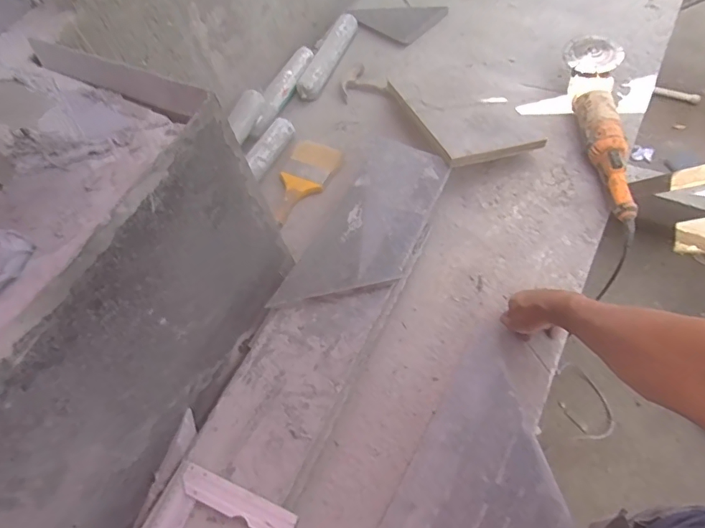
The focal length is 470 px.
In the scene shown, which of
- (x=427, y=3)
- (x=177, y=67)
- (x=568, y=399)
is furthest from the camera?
(x=568, y=399)

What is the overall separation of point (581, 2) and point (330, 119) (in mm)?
686

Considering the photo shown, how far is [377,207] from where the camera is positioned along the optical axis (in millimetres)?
780

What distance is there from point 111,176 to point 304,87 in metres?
0.660

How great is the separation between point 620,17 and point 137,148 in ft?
3.812

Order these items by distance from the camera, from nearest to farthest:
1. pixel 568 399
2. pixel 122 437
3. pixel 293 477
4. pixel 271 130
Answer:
pixel 122 437 → pixel 293 477 → pixel 271 130 → pixel 568 399

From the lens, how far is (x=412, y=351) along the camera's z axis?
29.43 inches

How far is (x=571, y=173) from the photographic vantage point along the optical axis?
882mm

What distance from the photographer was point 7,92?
1.287 ft

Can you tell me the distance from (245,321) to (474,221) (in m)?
0.445

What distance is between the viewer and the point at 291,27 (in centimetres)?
107.3

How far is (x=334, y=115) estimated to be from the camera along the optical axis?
3.426ft

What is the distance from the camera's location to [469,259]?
0.816m

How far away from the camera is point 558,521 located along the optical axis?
1.957 ft

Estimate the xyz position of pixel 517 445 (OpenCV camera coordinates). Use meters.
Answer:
(0.228, 0.250, 0.642)

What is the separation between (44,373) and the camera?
0.417 meters

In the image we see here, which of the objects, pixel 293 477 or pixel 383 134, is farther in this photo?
pixel 383 134

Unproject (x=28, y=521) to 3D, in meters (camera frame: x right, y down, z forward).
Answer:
(-0.323, 0.257, 0.464)

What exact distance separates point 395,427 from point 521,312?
0.250m

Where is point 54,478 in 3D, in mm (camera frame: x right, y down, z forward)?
(-305, 220, 476)

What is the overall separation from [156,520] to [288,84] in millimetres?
869

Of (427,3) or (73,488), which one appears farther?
(427,3)

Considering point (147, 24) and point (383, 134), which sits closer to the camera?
point (147, 24)
